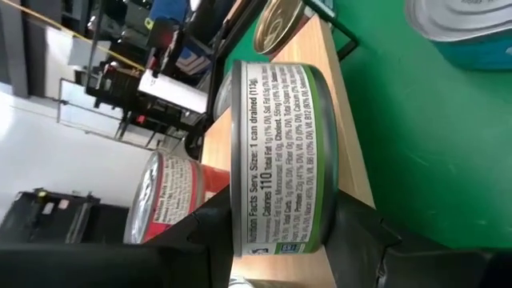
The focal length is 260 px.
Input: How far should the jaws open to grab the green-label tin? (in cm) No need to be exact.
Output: around 3 cm
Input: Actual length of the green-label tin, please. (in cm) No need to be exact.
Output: around 7 cm
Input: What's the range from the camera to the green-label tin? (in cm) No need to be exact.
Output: around 8 cm
